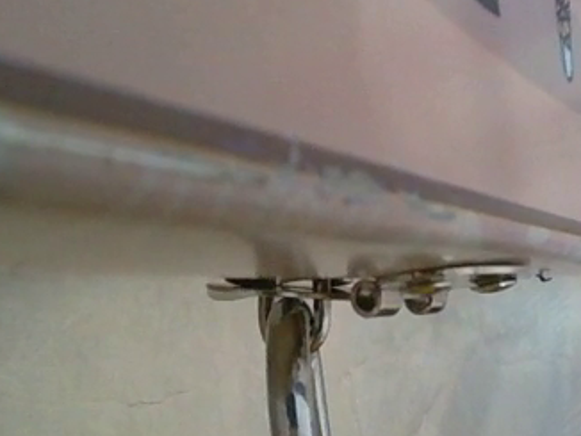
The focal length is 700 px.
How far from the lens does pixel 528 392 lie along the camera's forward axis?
35.9 cm

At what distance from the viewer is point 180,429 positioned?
14.8cm

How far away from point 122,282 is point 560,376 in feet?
1.156

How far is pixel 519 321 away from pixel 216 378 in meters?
0.240

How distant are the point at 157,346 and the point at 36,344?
1.13 inches

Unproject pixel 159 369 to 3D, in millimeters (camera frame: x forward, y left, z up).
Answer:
(145, 27, -31)

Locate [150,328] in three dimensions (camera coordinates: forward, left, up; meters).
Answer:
(0.143, 0.028, -0.023)

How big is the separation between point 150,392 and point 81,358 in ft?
0.062

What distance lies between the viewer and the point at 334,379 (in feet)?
0.656

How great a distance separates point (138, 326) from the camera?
5.54 inches

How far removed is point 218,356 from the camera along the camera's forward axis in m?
0.160

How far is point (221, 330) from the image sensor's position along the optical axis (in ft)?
0.531

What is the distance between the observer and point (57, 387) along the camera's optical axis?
0.124 meters

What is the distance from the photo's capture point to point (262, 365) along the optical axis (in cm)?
17.3

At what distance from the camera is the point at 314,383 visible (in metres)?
0.067

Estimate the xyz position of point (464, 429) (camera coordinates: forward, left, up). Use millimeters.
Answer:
(279, -71, -87)
